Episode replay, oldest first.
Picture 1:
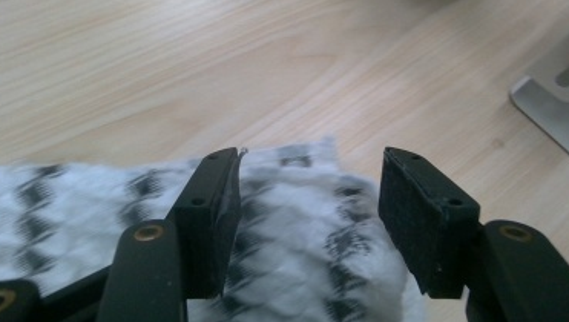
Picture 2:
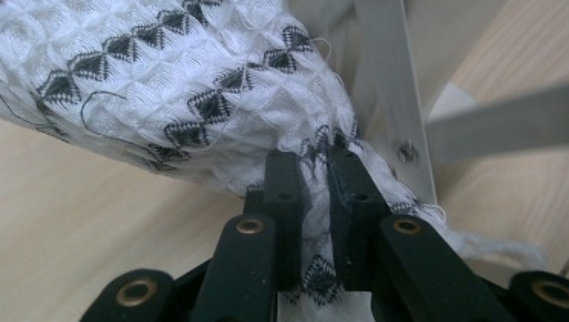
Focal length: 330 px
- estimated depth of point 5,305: 7 inches
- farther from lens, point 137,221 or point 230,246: Point 137,221
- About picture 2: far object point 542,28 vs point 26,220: Point 542,28
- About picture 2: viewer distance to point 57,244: 8 inches
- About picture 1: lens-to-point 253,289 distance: 4 inches
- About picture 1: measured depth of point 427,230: 3 inches
